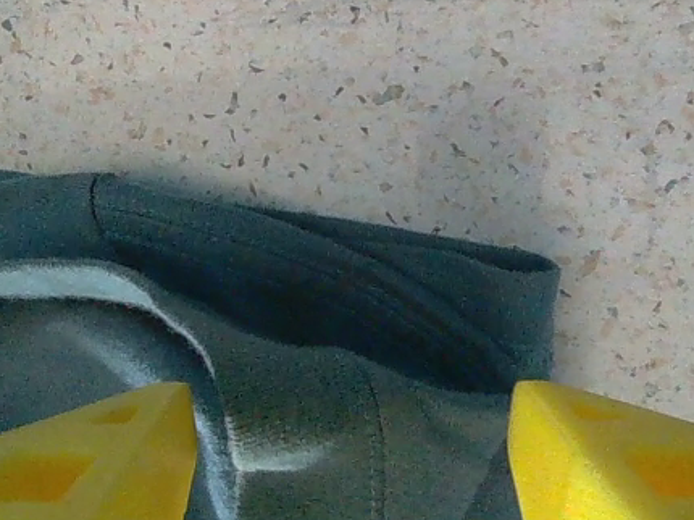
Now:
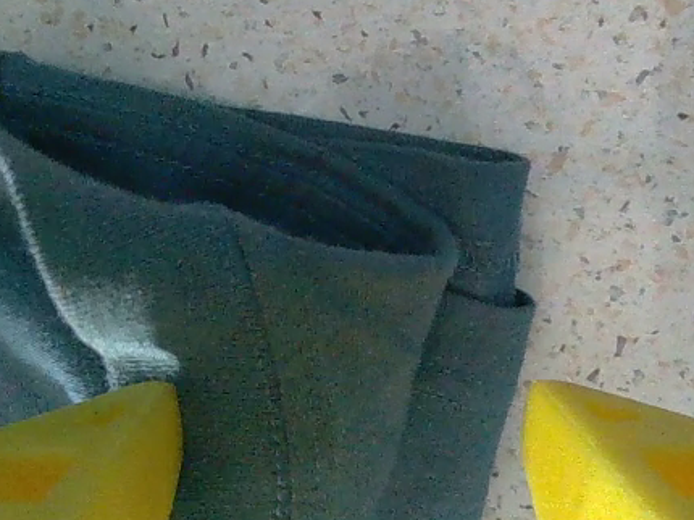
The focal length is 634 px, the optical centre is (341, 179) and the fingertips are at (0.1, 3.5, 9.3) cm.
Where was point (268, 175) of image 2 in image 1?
[320, 280]
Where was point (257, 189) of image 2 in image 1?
[310, 291]
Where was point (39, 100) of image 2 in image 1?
[126, 216]
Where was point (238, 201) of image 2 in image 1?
[295, 303]
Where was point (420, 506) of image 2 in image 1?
out of view
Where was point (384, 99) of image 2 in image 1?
[426, 205]
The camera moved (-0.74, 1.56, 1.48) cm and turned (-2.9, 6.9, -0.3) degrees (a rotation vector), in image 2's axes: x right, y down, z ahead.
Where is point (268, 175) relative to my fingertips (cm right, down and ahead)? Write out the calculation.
Match in image 1: (320, 280)
Lens distortion: small
Without the rotation = (320, 280) rotated by (2.9, -6.9, 0.3) degrees = (243, 248)
Shift in y = 248 - 175 = 73 px
Pixels from centre = 248 - 179 = 69 px
Depth = (focal length × move down - pixels from centre × move ahead) / shift = (634 × 1.56 - 69 × 1.48) / 73 = (989.04 - 102.12) / 73 = 886.92 / 73 = 12.1 cm
Right of the camera = (x - centre x) × depth / focal length = (268 - 341) × 12.1 / 634 = -1.4 cm
Down from the camera = (y - centre y) × depth / focal length = (175 - 179) × 12.1 / 634 = -0.1 cm
From the fingertips = (right, down, depth) - fingertips = (-1.4, -0.1, 12.1) - (0.1, 3.5, 9.3) = (-1.5, -3.6, 2.8) cm
Is that point where the fingertips would close? no
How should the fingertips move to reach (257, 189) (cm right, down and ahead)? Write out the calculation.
Match in image 1: (310, 291)
Lens distortion: small
Without the rotation = (310, 291) rotated by (2.9, -6.9, 0.3) degrees = (233, 259)
Shift in y = 259 - 189 = 70 px
Pixels from centre = 259 - 179 = 80 px
Depth = (focal length × move down - pixels from centre × move ahead) / shift = (634 × 1.56 - 80 × 1.48) / 70 = (989.04 - 118.4) / 70 = 870.64 / 70 = 12.4 cm
Right of the camera = (x - centre x) × depth / focal length = (257 - 341) × 12.4 / 634 = -1.6 cm
Down from the camera = (y - centre y) × depth / focal length = (189 - 179) × 12.4 / 634 = 0.2 cm
From the fingertips = (right, down, depth) - fingertips = (-1.6, 0.2, 12.4) - (0.1, 3.5, 9.3) = (-1.7, -3.3, 3.1) cm
Is that point where the fingertips would close? no
